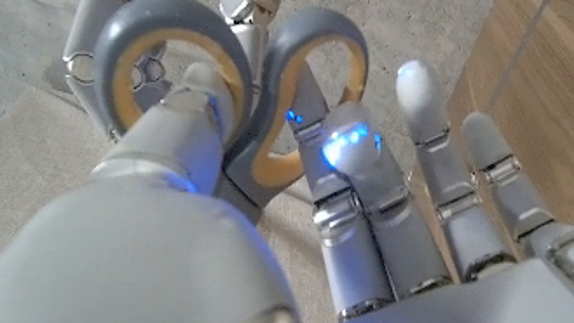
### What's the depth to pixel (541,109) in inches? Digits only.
15.2

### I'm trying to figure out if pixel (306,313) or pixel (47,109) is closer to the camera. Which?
pixel (306,313)

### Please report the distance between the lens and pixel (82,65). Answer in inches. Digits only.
8.9

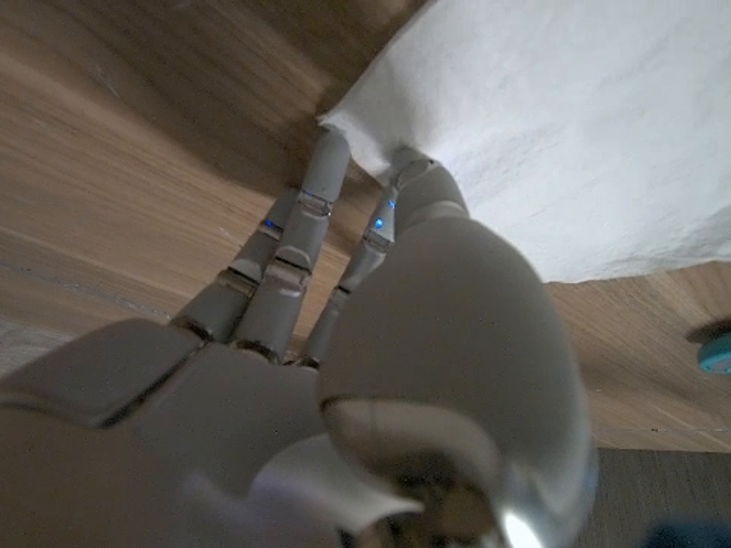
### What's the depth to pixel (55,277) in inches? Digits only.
8.6

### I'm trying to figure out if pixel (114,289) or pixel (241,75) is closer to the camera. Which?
pixel (241,75)

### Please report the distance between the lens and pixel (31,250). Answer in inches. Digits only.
7.7

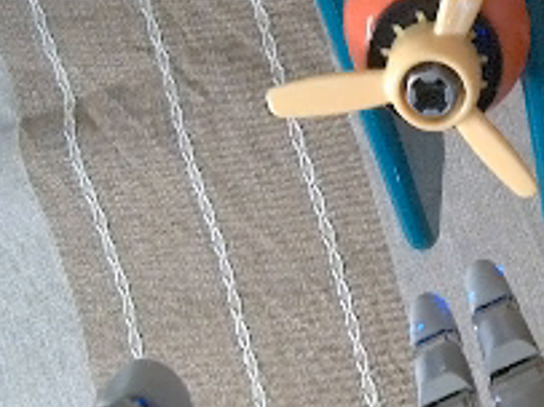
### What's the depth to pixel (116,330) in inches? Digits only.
26.1

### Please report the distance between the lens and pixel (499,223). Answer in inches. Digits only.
21.0

